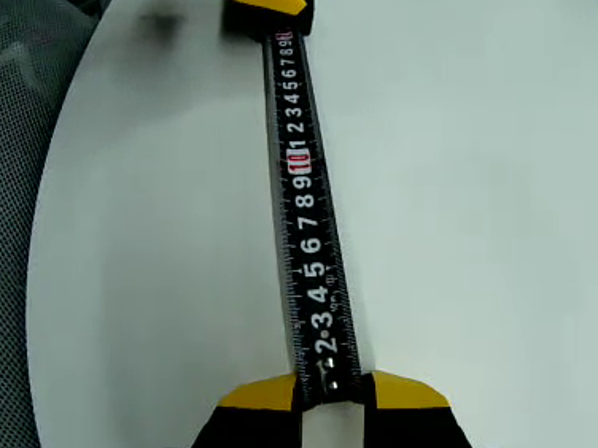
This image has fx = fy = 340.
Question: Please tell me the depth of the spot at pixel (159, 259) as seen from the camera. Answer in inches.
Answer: 6.1 in

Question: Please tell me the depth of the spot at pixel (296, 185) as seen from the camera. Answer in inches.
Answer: 5.3 in

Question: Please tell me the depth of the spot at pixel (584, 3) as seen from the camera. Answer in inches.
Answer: 7.3 in

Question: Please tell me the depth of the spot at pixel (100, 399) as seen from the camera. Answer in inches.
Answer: 5.2 in

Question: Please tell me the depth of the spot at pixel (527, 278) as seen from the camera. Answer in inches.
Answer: 5.0 in

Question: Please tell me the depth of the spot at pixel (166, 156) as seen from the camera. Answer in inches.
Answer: 6.9 in

